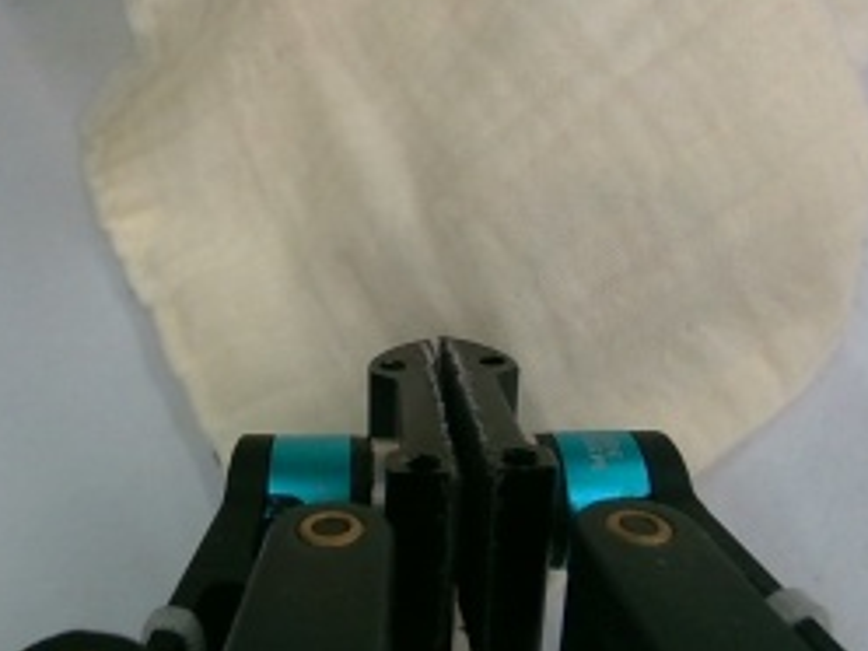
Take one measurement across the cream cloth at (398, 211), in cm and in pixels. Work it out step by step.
Physical size ≈ 13.1 cm
Edge pixels: (99, 211), (866, 211)
Size in pixels = 866 - 99 = 767 px
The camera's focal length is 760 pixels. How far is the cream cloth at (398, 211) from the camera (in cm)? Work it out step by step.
Distance = focal length * physical size / size in pixels = 760 * 13.1 / 767 = 13.0 cm
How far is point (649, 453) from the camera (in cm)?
7.5
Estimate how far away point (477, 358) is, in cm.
9.2
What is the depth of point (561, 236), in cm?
11.5
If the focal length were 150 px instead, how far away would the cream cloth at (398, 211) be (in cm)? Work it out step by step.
Distance = focal length * physical size / size in pixels = 150 * 13.1 / 767 = 2.6 cm
